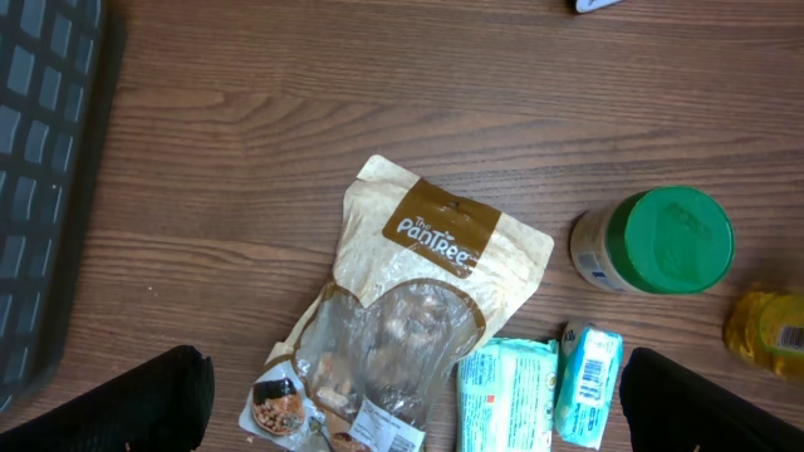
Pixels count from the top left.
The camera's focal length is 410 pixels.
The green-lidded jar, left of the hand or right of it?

right

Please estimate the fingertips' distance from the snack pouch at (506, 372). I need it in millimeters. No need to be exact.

218 millimetres

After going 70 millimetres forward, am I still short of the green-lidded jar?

yes

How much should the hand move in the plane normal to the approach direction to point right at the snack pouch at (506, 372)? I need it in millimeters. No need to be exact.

right by 74 millimetres, down by 147 millimetres

